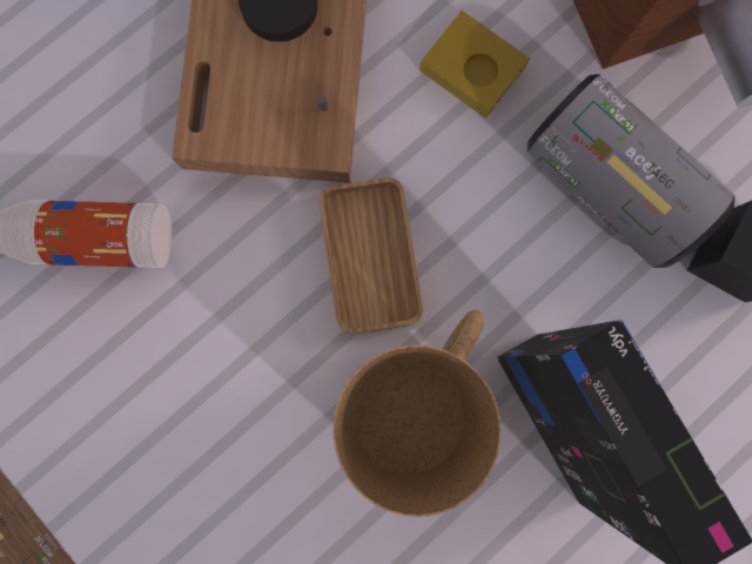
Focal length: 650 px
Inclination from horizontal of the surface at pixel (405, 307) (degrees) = 0
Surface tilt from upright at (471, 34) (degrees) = 90
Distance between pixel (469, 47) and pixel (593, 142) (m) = 0.120
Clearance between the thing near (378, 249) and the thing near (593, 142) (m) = 0.087
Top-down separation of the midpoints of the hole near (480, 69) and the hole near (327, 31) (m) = 0.110
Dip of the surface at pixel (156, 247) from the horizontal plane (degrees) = 89
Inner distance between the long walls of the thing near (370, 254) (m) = 0.052
